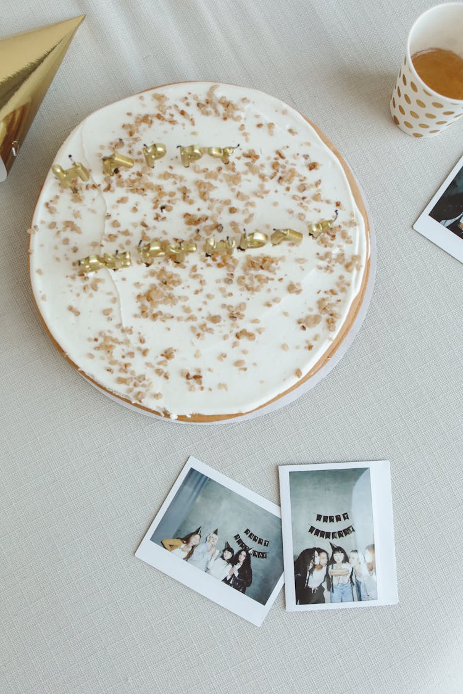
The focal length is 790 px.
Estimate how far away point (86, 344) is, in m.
0.55
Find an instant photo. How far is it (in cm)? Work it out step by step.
Position in the image: (218, 541)
Opposite edges: (171, 490), (273, 601)
Apparent size = √((273 − 171)² + (601 − 490)²) = 151 px
Real size ≈ 11.5 cm
Depth = focal length × real size ÷ apparent size = 790 × 11.5 ÷ 151 = 60.2 cm
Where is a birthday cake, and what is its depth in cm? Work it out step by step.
Position in the image: (199, 249)
Opposite edges: (32, 257), (368, 240)
Apparent size = √((368 − 32)² + (257 − 240)²) = 336 px
Real size ≈ 23.7 cm
Depth = focal length × real size ÷ apparent size = 790 × 23.7 ÷ 336 = 55.7 cm
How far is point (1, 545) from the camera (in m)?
0.60
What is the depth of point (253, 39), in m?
0.63
